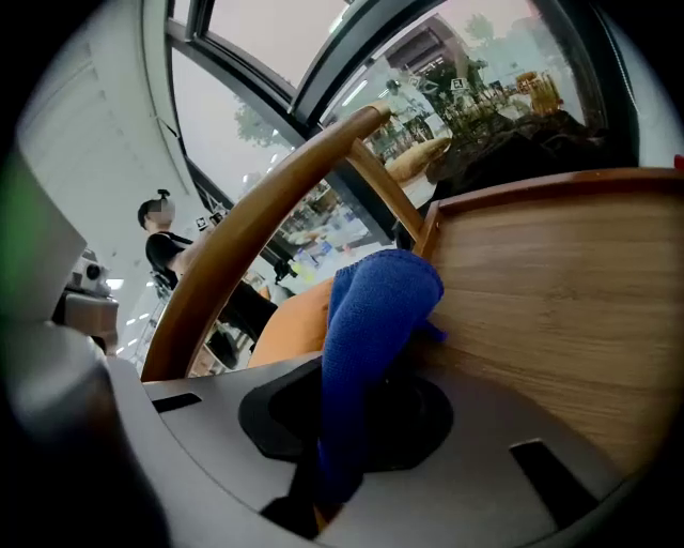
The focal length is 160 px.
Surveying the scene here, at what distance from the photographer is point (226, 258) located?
6.6 centimetres

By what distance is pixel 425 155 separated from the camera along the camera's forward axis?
0.905 metres

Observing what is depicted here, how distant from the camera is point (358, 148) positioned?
11.1 cm

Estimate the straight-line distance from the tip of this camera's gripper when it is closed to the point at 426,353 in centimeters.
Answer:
6.5

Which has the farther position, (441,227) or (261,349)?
(261,349)

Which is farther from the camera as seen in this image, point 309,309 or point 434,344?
point 309,309

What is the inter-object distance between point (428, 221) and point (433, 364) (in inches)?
5.07

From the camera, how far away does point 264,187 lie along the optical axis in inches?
3.05

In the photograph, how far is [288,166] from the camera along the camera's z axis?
0.273ft

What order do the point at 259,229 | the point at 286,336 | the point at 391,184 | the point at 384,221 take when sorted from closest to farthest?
the point at 259,229 < the point at 391,184 < the point at 286,336 < the point at 384,221

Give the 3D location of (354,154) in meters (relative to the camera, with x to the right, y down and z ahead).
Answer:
(0.005, -0.094, 0.113)

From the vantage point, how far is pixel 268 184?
0.078 metres

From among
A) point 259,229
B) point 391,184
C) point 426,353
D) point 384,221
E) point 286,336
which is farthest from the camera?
point 384,221

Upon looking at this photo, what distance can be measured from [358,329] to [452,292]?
8.2cm

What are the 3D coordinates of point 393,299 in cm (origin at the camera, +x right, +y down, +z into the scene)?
(2.0, 1.2, 6.9)

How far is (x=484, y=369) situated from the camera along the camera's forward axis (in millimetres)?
64

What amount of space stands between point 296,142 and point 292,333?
0.671 metres

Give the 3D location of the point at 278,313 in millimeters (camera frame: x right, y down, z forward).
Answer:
(-280, 165, 604)

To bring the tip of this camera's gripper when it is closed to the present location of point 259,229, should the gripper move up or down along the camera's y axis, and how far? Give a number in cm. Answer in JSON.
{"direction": "up", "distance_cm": 7.5}

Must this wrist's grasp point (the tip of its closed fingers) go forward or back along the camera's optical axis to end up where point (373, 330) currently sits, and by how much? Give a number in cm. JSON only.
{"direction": "back", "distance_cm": 4.1}

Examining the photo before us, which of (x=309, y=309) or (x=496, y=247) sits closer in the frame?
(x=496, y=247)

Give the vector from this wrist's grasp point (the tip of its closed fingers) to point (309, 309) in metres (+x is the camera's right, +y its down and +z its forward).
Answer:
(-0.111, 0.061, 0.365)

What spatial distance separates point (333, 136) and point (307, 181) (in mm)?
47

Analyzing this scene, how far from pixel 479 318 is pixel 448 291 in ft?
0.101

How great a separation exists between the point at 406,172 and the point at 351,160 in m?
1.075

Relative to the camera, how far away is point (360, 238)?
868mm

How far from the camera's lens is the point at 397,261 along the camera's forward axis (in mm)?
76
